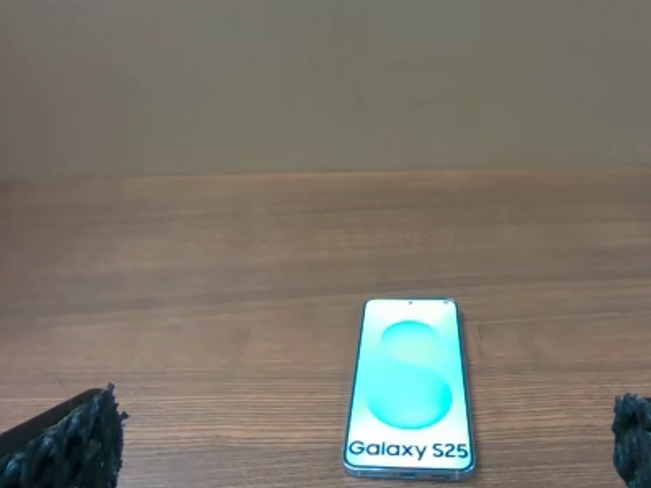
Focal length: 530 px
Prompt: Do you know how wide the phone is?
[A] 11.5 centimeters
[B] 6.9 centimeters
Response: [B] 6.9 centimeters

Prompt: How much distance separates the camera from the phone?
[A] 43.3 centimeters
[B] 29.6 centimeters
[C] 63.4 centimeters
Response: [B] 29.6 centimeters

